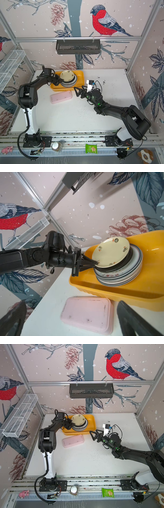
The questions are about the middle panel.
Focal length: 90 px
How far to the left or right of where the gripper is pointing is the stacked plates @ (120, 277)? -> Around 156 millimetres to the right.
By how much should the gripper move forward to bring its tips level with the stacked plates @ (120, 277)? -> The stacked plates @ (120, 277): 164 millimetres.
Relative to my gripper, is the cream plate @ (111, 254) on the left or the right? -> The cream plate @ (111, 254)? right.
Where does the plastic bin @ (162, 262) sit, left or right, with respect to the gripper? -> Going by the photo, right.
find the forward offset of the cream plate @ (111, 254) from the fingertips along the gripper's axis -> The cream plate @ (111, 254) is 270 millimetres ahead.
Please estimate how far the plastic bin @ (162, 262) lies ahead of the gripper tips along its pointing axis. -> About 182 millimetres, forward only.
